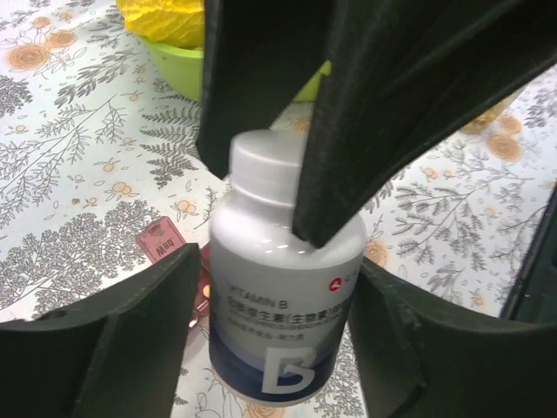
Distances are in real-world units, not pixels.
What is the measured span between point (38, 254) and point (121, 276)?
68 mm

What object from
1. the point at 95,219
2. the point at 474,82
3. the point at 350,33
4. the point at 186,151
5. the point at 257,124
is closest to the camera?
the point at 350,33

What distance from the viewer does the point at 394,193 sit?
332 millimetres

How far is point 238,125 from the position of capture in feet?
0.353

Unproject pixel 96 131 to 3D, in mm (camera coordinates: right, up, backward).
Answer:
(-169, 78, -326)

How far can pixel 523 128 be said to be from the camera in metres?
0.398

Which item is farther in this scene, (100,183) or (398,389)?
(100,183)

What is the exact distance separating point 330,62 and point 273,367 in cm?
8.9

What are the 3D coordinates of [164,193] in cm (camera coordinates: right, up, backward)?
(-9.5, 1.6, -30.3)

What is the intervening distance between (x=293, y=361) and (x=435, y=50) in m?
0.092

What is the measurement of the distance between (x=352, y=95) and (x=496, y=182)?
1.196 feet

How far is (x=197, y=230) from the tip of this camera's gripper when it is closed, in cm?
15.4

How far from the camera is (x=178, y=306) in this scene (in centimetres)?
13.2

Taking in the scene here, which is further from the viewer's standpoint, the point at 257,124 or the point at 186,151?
the point at 186,151

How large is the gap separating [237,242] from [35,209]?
26.8 centimetres

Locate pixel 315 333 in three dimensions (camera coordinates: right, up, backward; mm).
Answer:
(13, -37, -103)

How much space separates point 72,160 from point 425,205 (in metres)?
0.333

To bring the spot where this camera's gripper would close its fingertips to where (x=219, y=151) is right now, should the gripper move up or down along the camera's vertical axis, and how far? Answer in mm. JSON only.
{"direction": "up", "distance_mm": 37}

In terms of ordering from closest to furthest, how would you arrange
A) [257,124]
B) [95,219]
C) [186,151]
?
1. [257,124]
2. [95,219]
3. [186,151]

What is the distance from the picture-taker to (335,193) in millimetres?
76

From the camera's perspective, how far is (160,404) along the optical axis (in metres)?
0.113

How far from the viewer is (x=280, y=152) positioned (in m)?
0.091

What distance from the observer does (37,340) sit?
0.179 feet

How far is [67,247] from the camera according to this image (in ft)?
0.889

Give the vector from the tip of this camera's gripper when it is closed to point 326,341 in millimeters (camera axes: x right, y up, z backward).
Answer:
(19, -23, 42)

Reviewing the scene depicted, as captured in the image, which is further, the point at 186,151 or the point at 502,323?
the point at 186,151

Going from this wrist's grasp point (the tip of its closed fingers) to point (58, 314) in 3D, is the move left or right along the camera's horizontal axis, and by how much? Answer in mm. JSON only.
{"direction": "left", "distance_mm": 47}
